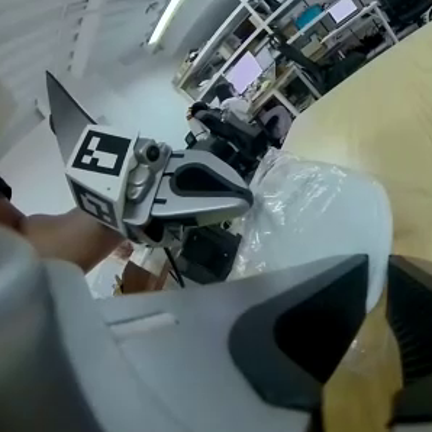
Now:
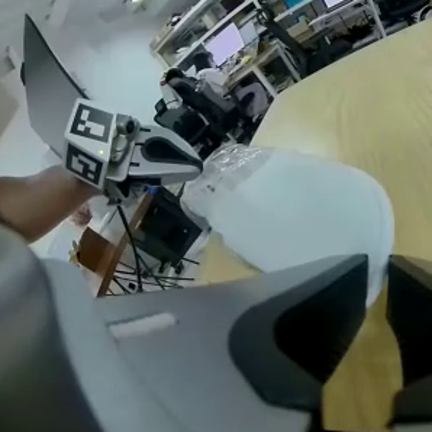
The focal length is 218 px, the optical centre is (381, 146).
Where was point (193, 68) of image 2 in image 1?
[216, 100]
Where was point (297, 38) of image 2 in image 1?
[312, 57]
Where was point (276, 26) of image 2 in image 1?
[289, 49]
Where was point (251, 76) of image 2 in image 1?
[273, 99]
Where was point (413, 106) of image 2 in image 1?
[424, 120]
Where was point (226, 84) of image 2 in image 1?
[250, 111]
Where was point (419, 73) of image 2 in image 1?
[428, 81]
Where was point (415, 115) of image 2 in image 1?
[426, 130]
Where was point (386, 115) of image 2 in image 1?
[397, 132]
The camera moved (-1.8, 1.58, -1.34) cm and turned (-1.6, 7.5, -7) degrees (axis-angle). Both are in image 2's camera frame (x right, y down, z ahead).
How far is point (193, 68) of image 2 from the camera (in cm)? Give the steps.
Match in image 1: (216, 100)
Lens distortion: too large to triangulate
Estimated depth ≈ 197.6 cm
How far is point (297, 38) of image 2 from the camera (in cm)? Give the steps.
Match in image 1: (312, 57)
Lens distortion: too large to triangulate
Estimated depth ≈ 263.0 cm
